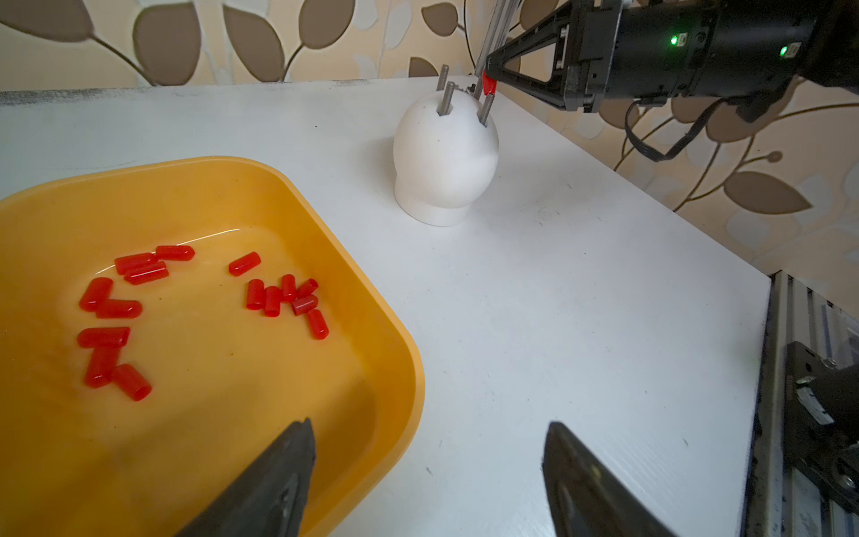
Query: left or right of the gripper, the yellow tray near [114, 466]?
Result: With respect to the fingers, the yellow tray near [114, 466] is located on the left.
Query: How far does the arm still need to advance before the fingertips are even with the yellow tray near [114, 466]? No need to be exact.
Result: Measured along the approach axis, the fingertips are short of the yellow tray near [114, 466] by 0.04 meters.
